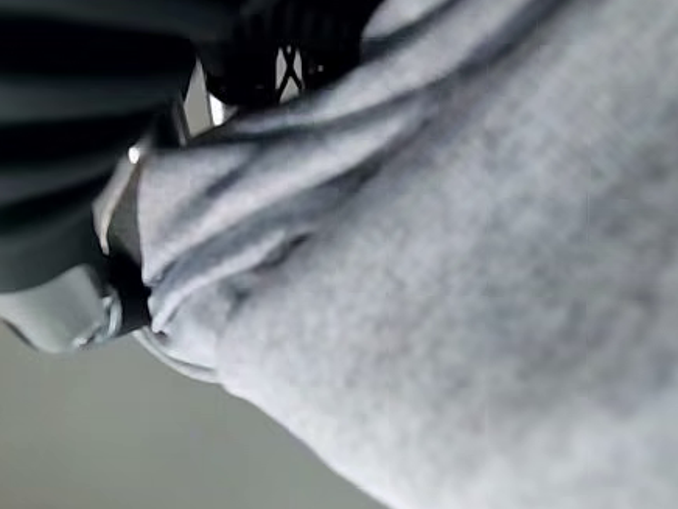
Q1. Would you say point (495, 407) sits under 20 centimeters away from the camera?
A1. yep

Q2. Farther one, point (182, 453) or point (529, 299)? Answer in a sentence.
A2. Looking at point (182, 453) and point (529, 299), the one further back is point (182, 453).

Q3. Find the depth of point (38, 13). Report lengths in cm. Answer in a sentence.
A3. Point (38, 13) appears at a camera distance of 5.5 centimeters.

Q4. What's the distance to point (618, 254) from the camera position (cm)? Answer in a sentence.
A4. Point (618, 254) sits 10.8 centimeters from the camera.

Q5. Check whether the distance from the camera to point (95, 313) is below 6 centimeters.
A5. nope

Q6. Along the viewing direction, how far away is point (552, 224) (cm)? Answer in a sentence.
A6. Seen from the camera, point (552, 224) lies at a depth of 11.3 centimeters.

